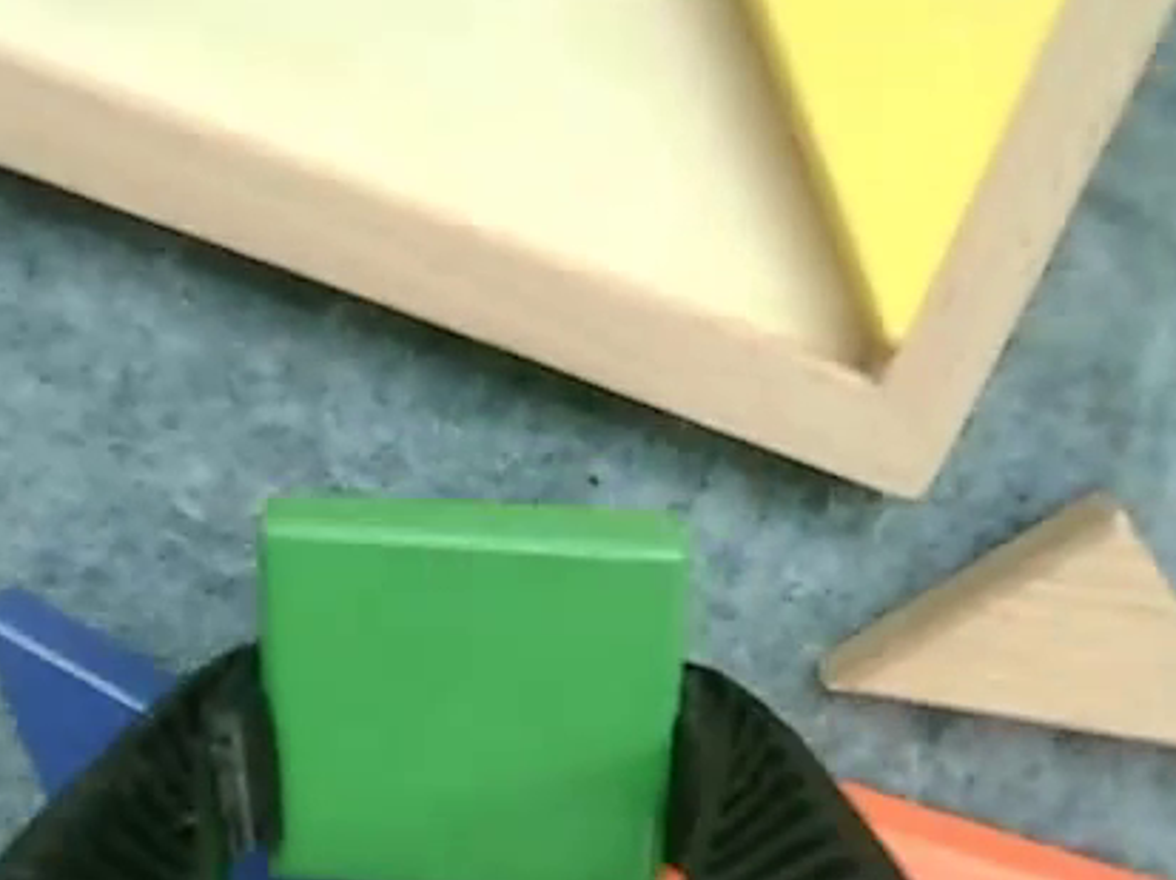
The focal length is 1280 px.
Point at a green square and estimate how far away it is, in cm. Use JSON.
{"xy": [474, 687], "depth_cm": 11.5}
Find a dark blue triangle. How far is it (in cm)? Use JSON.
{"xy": [95, 682], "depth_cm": 13.9}
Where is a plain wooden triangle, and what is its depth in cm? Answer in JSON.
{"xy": [1054, 639], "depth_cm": 13.2}
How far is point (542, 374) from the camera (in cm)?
13.5
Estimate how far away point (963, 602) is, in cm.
13.2
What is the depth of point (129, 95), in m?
0.122
